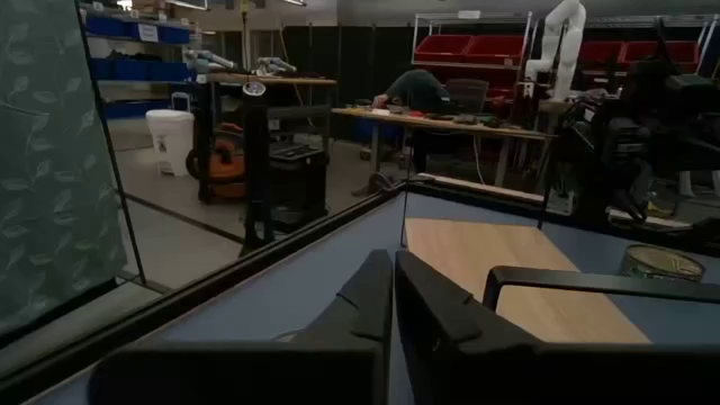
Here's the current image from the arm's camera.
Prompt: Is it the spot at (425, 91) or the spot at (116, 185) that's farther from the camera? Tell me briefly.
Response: The spot at (425, 91) is further away.

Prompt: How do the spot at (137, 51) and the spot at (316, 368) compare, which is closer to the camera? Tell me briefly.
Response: the spot at (316, 368)

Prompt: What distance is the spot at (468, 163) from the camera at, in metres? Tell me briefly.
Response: I'd say 3.65 m.

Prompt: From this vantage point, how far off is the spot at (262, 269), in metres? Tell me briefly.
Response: It's 0.47 m away.

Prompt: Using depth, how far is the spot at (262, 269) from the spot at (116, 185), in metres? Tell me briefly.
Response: Best guess: 1.55 m.

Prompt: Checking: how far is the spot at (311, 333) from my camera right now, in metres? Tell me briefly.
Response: Somewhere near 0.06 m.

